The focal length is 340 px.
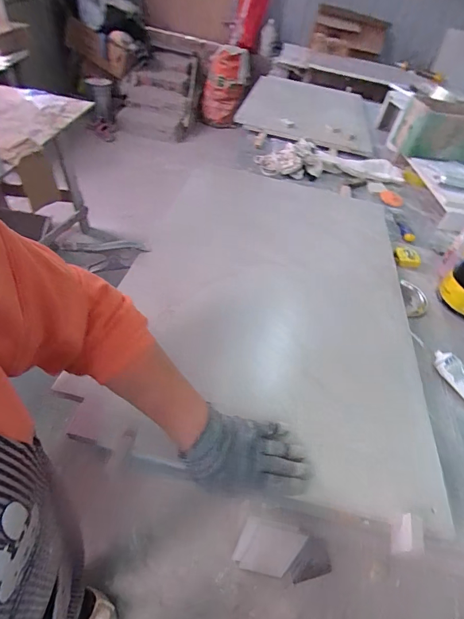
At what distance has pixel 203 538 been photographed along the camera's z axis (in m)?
1.120

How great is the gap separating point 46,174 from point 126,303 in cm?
111.8

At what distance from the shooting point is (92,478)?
1.136m

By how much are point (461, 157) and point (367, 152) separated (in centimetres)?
33.5

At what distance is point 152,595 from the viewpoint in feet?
3.409

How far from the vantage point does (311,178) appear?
114.4cm

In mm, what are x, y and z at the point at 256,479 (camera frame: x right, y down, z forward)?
(31, 212, 424)

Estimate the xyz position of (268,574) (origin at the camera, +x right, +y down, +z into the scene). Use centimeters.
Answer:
(11.6, 84.0, 107.9)

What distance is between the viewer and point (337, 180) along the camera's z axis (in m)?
1.177

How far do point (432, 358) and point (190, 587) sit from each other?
1006mm

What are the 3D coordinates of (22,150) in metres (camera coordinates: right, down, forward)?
(-0.725, -0.550, 1.176)

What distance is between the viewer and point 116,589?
3.388 ft

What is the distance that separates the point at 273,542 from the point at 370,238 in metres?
0.999

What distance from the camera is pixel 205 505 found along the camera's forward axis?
3.780 feet

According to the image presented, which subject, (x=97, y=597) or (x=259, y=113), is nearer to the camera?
(x=97, y=597)

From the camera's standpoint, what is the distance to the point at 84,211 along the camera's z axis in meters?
2.003

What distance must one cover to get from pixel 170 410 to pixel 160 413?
14 millimetres

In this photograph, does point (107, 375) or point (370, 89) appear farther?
point (370, 89)

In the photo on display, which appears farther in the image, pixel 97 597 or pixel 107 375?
pixel 97 597

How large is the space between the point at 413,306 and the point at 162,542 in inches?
41.43

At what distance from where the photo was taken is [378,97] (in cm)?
227.7

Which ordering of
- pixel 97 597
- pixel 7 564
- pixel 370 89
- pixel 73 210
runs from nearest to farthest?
pixel 7 564, pixel 97 597, pixel 73 210, pixel 370 89

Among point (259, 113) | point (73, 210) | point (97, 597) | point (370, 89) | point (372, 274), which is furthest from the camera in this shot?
point (370, 89)
